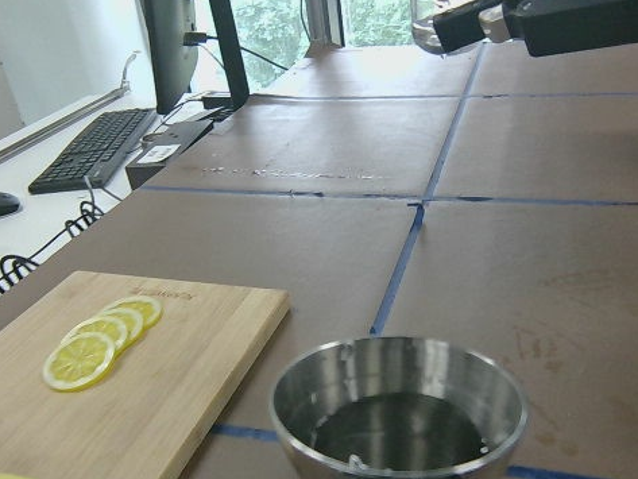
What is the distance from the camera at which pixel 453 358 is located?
19.6 cm

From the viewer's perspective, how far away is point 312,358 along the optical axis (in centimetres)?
19.5

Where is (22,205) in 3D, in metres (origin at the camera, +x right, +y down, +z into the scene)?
(-0.525, -0.059, 1.134)

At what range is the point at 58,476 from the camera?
0.405 meters

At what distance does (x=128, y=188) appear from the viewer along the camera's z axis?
3.694ft

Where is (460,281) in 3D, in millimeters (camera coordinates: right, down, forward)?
(133, 39, 583)

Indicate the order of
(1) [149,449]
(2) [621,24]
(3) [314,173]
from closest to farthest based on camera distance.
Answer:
(2) [621,24]
(1) [149,449]
(3) [314,173]

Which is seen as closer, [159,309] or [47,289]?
[159,309]

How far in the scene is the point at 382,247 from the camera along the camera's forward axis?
657 millimetres

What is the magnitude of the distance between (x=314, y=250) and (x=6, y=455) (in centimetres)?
34.6

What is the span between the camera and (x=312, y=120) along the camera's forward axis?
3.453 feet

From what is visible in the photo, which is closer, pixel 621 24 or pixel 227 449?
pixel 621 24

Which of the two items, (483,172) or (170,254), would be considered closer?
(170,254)

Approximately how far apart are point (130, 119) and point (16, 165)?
26.6 centimetres

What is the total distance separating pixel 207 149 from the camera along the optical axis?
98.3 centimetres

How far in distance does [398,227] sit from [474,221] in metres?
0.082

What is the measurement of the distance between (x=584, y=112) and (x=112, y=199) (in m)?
0.787

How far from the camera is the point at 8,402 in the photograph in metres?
0.477

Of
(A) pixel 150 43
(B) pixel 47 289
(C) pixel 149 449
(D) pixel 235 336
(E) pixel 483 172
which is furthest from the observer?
(A) pixel 150 43

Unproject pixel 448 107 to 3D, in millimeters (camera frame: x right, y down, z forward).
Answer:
(212, -216, 1030)

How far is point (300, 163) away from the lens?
88.9 centimetres

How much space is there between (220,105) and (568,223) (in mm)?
1015

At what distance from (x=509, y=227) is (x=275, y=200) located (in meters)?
0.288
